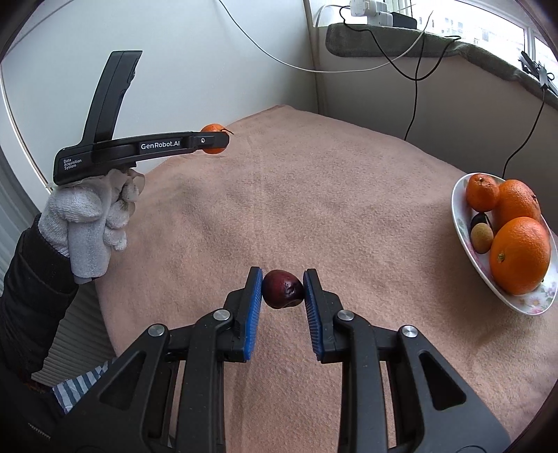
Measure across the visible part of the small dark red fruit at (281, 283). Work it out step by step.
Real size ~ 2.2 cm
Endpoints: (279, 269), (285, 308)
Size in pixels = sqrt((285 - 279)**2 + (308 - 269)**2) = 39 px
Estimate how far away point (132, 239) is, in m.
0.229
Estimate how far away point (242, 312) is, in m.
0.081
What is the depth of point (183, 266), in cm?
19.1
